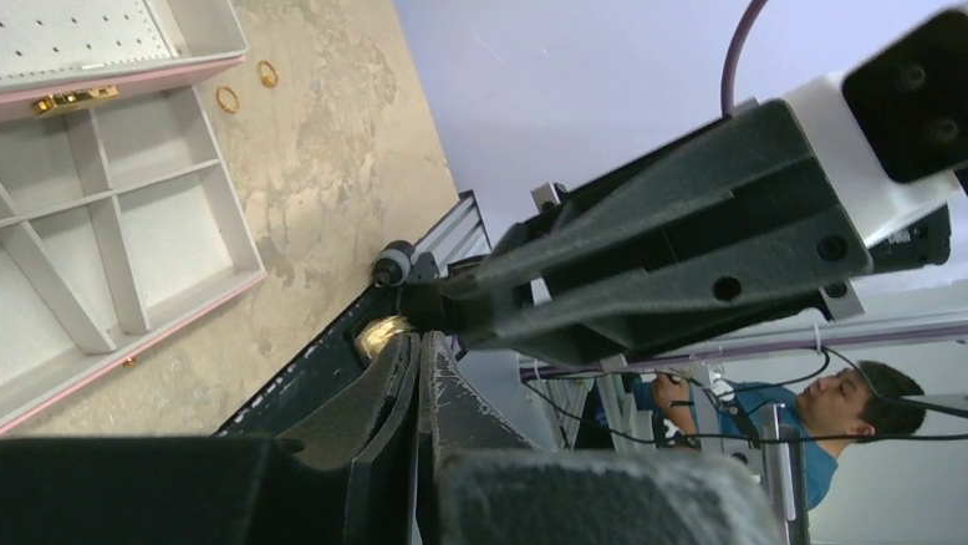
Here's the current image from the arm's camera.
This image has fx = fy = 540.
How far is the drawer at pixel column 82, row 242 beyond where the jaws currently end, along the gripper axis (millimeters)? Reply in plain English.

In the pointing direction, the distance still to close between the jaws and the drawer at pixel column 82, row 242 is 121mm.

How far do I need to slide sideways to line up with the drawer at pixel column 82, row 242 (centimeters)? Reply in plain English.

The left/right gap between the gripper fingers and the drawer at pixel column 82, row 242 measures 19.4cm to the left.

